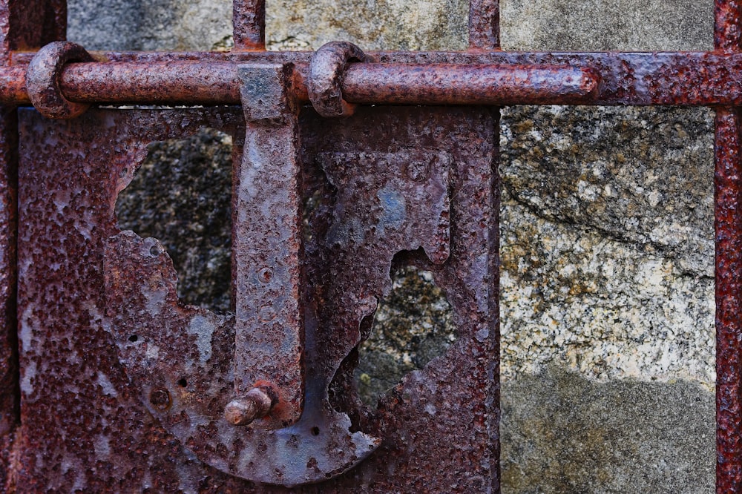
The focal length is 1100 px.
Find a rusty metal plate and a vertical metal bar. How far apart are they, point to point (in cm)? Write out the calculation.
Rusty metal plate: pixel (199, 348), depth ≈ 48.9 cm
Vertical metal bar: pixel (268, 245), depth ≈ 45.8 cm
Offset across the image ≈ 5.7 cm
Depth offset = 48.9 - 45.8 = 3.1 cm
Straight-line distance = √(offset across the image² + depth offset²) = √(5.7² + 3.1²) = 6.5 cm
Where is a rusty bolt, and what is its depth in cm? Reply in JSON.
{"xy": [250, 406], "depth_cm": 43.9}
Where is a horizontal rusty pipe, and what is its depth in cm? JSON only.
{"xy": [355, 84], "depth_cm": 44.6}
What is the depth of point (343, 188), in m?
0.473
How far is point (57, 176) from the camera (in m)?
0.508
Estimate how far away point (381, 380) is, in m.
0.606
